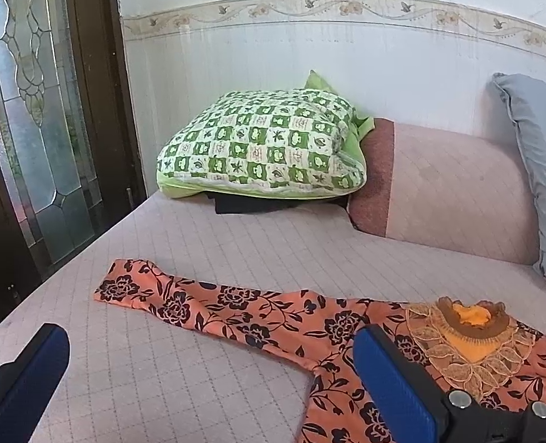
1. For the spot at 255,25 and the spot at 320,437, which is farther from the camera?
the spot at 255,25
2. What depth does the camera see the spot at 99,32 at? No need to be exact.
941 millimetres
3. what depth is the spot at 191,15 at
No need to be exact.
1015 millimetres
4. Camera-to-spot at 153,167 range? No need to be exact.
1327 millimetres
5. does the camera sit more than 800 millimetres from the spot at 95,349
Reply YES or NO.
NO
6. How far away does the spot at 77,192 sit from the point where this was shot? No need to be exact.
1017 millimetres
